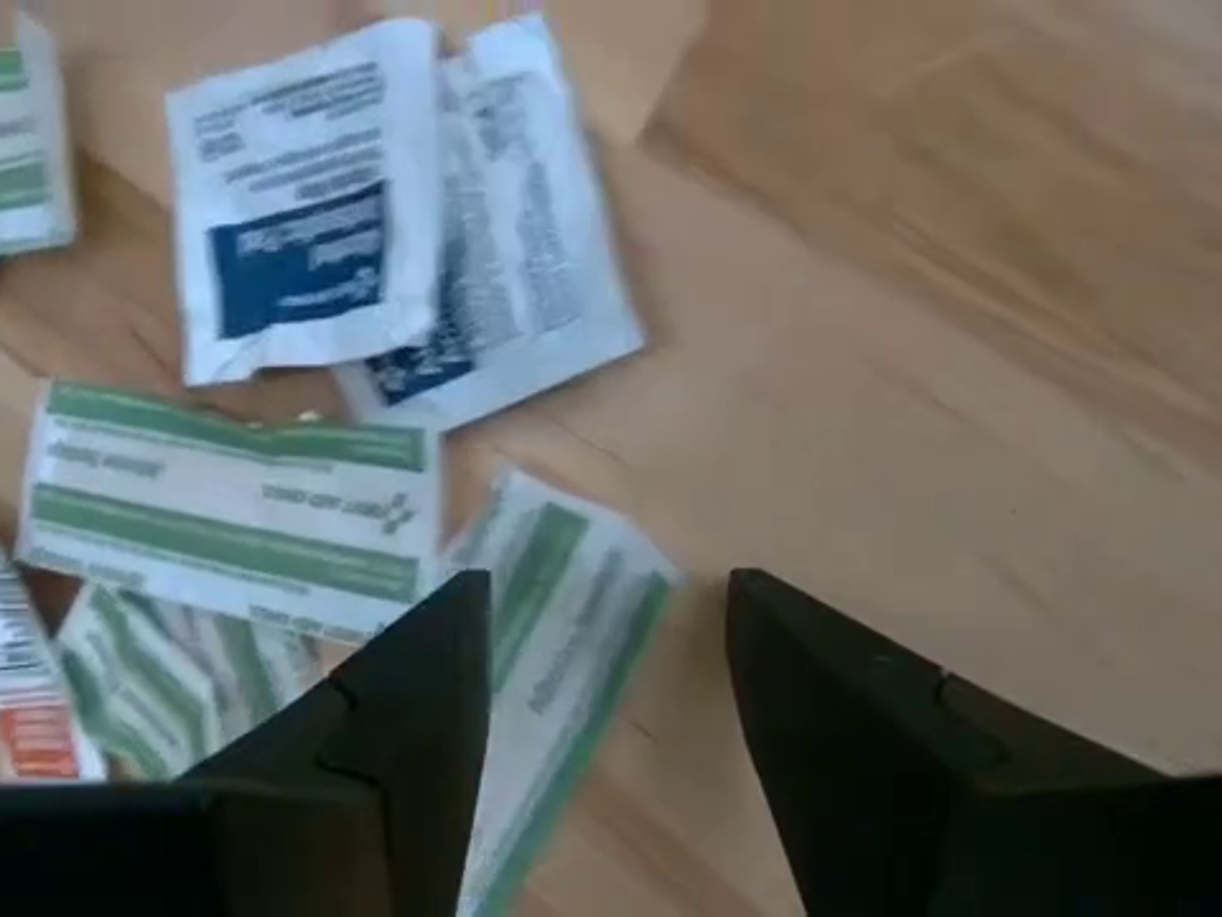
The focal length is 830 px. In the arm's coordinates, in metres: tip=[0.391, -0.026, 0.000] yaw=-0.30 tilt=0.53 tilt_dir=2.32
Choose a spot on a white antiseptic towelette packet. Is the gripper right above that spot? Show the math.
White antiseptic towelette packet: at (535, 314)
Going straight down, the gripper lands at: (641, 584)
Offset right in the image: about -0.014 m
Offset up in the image: about 0.038 m
Image right, in the arm's axes = (cos(yaw), sin(yaw)) = (cos(-0.30), sin(-0.30)) = (0.955, -0.296)
Image up, in the arm's axes = (-sin(yaw), cos(yaw)) = (0.296, 0.955)
Move = offset right * image right + offset up * image up = -0.014 * (0.955, -0.296) + 0.038 * (0.296, 0.955) = (-0.002, 0.040) m
New position = tip + move = (0.391, -0.026) + (-0.002, 0.040) = (0.389, 0.014) m
Length of the move = sqrt((-0.002)^2 + 0.040^2) = 0.040 m
Lined up (within 0.02 m)? 0.040 >= 0.02, so no
